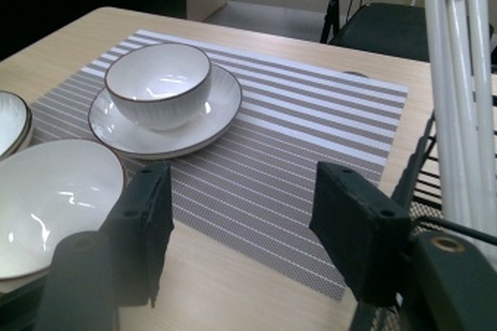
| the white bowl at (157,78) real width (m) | 0.11 |
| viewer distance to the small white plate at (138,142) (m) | 0.36 |
